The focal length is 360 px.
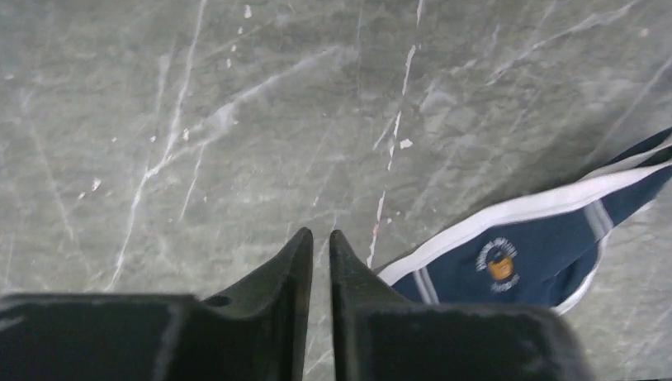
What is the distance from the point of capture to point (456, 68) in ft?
0.76

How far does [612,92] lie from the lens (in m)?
0.26

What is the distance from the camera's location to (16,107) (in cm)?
20.3

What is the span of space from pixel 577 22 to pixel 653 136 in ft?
0.34

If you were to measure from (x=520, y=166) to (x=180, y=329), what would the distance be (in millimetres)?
284

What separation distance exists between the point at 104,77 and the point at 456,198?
24.8cm

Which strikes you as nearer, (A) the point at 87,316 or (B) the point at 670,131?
(A) the point at 87,316

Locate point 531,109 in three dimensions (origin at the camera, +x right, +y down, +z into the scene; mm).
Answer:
(139, -58, 252)

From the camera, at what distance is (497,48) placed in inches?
9.10

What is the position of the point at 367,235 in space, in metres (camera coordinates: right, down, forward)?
(0.024, 0.034, 0.274)

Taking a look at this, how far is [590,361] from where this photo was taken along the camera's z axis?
15.10 inches

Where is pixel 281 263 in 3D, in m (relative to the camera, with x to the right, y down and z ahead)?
(-0.016, 0.021, 0.103)

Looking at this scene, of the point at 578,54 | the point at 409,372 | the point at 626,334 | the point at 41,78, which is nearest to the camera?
the point at 409,372

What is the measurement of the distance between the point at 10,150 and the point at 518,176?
34.3 centimetres

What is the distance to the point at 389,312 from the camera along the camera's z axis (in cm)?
3.3

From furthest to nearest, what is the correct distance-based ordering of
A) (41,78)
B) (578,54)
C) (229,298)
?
(578,54)
(41,78)
(229,298)

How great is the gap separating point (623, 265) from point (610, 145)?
132mm

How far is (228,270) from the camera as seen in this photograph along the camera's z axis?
26.8cm

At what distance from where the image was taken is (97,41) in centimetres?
19.6

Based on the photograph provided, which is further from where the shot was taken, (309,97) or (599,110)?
(599,110)

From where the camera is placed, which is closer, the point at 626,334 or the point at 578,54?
the point at 578,54

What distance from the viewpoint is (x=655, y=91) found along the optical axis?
26.1 centimetres

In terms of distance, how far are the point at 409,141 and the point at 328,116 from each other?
60 millimetres
